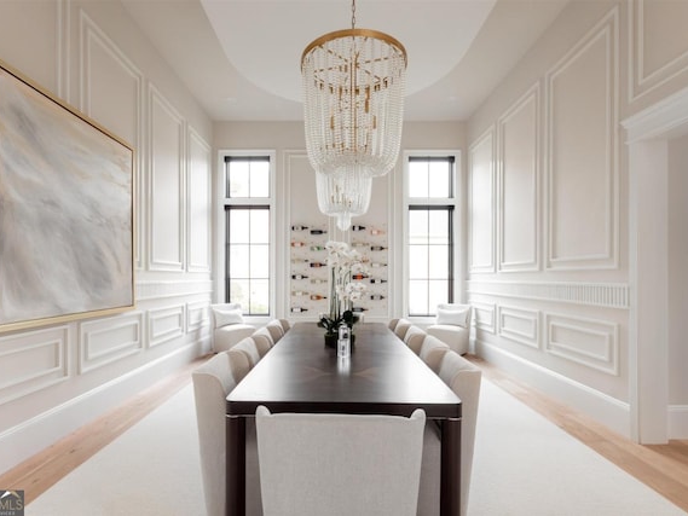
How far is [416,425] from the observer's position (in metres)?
1.22

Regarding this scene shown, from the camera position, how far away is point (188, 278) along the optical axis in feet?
18.2

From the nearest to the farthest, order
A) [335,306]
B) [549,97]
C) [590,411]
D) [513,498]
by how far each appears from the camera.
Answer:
[513,498]
[335,306]
[590,411]
[549,97]

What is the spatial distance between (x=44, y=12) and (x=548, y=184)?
429 centimetres

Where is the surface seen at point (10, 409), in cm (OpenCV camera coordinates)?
(-194, 88, 245)

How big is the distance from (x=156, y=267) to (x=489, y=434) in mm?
3532

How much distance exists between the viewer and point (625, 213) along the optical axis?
3.15 meters

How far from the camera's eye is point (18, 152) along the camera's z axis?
247 cm

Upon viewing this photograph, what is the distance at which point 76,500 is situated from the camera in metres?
2.08

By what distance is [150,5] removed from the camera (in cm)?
383

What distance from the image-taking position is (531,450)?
110 inches

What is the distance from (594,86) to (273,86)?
9.89 ft

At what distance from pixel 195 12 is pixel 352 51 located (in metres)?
2.26

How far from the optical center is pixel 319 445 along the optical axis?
1.23 m

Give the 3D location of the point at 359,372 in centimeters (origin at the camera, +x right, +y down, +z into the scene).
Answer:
(7, 52, 193)

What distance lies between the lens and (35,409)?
2.67m

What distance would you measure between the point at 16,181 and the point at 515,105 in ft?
15.7

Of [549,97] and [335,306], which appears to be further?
[549,97]

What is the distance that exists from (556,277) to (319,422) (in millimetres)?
3508

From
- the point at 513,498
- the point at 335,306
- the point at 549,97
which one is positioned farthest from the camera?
the point at 549,97

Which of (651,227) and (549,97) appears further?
(549,97)

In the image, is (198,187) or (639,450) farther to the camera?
(198,187)

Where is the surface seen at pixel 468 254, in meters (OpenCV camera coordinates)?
(1.91, -0.05, 6.67)
